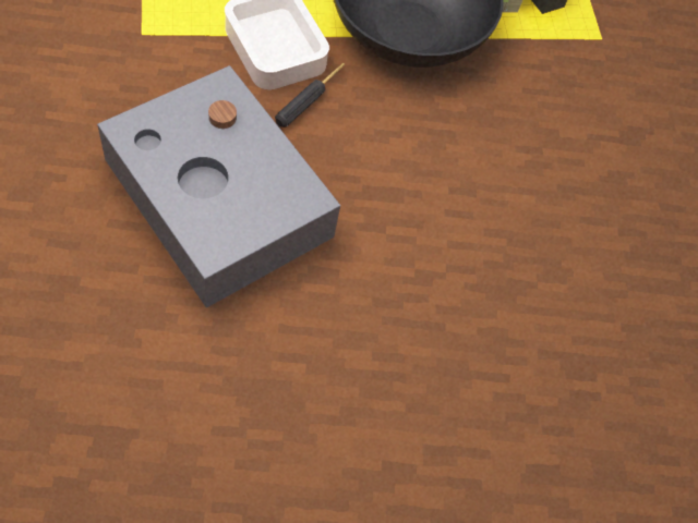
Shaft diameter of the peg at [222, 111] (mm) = 26
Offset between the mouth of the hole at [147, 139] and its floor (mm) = 10
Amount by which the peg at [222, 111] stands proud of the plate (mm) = 10
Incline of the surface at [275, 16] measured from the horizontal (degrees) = 2
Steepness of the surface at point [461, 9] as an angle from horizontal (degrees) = 36
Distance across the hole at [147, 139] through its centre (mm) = 24
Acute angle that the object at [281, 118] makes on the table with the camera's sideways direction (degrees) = 52
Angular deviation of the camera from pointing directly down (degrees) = 30
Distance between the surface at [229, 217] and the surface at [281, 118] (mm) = 158
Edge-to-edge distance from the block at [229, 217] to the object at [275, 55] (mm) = 36
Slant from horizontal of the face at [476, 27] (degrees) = 46
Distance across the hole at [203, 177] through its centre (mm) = 45
